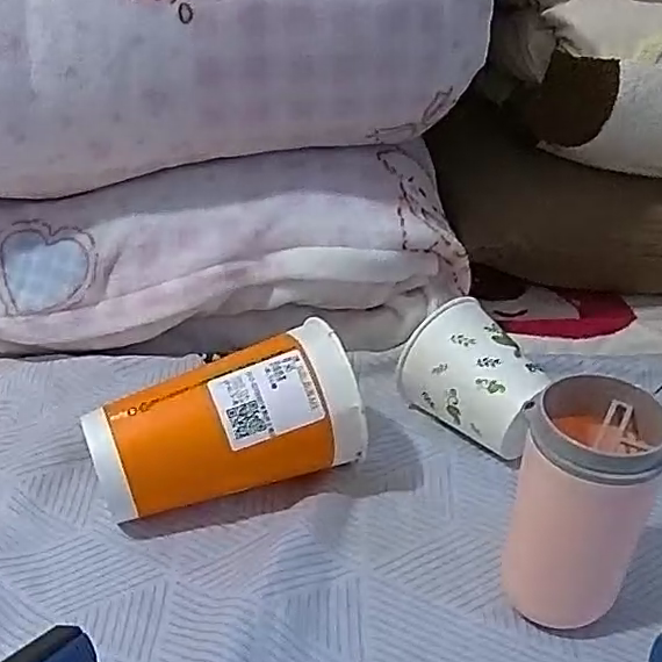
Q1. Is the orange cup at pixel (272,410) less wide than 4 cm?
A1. No.

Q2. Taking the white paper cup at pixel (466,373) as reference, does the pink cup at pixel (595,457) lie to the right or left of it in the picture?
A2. Right.

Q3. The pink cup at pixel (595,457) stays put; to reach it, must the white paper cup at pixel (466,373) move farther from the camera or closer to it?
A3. Closer.

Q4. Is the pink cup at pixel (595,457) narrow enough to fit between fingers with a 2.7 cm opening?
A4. No.

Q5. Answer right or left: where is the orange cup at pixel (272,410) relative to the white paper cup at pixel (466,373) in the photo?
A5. Left.

